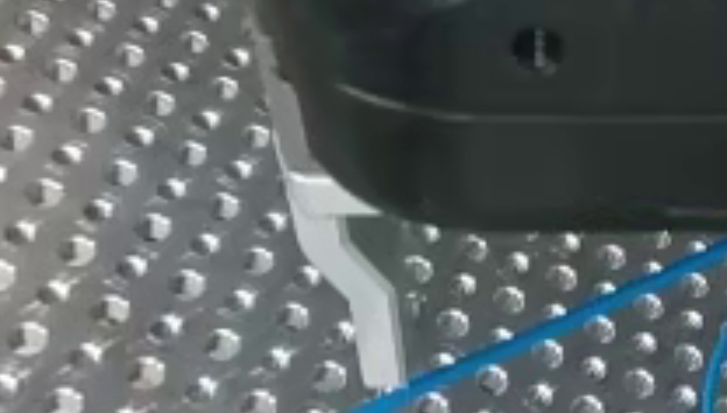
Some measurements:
Relative to the camera, the counter at (26, 211) sits at a depth of 11.5 inches.
The distance separating the counter at (26, 211) and the spot at (36, 320) is roughly 1.3 inches.
Relative to the camera, the spot at (40, 400) sits at a depth of 10.3 inches.
